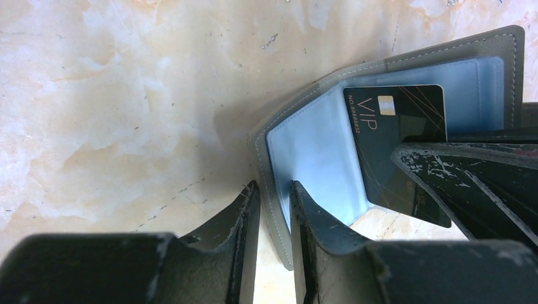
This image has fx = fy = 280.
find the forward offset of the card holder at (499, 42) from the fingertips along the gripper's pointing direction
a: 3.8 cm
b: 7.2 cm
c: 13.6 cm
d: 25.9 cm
a
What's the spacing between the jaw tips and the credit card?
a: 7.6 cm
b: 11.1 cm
a
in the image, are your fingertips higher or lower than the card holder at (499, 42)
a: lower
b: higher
a
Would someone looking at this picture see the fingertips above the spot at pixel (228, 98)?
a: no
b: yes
a
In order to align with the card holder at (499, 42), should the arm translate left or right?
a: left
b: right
b
